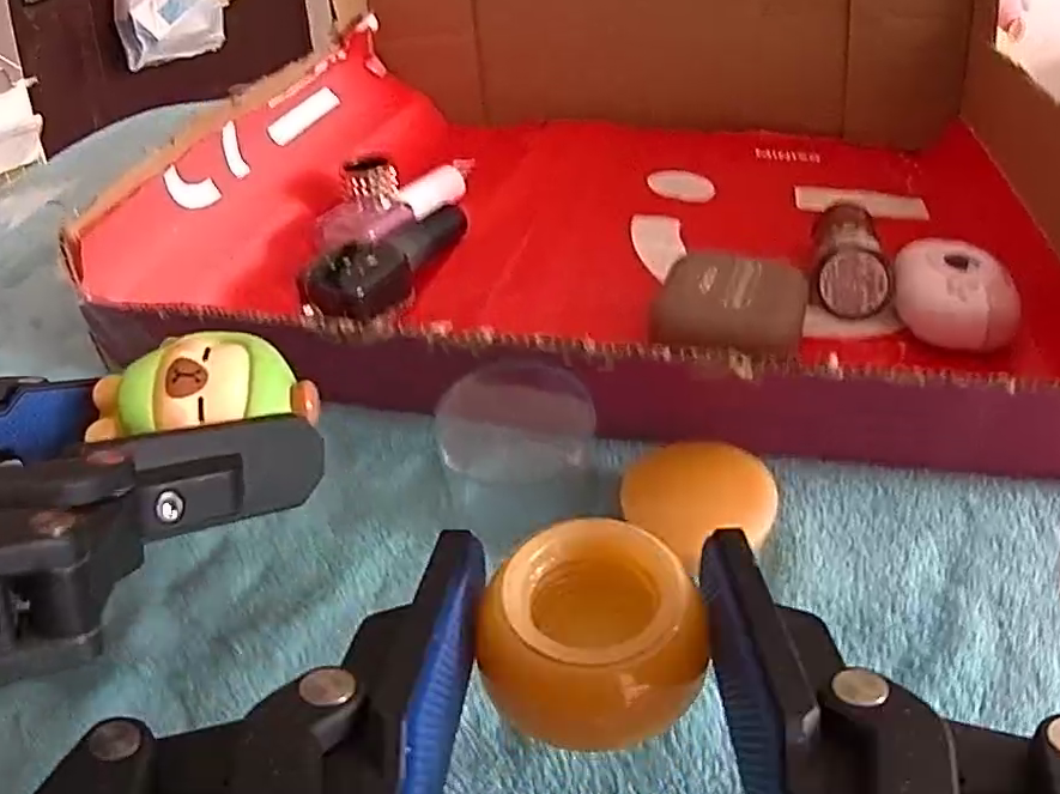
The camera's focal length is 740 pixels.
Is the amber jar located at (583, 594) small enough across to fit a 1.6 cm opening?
Nope.
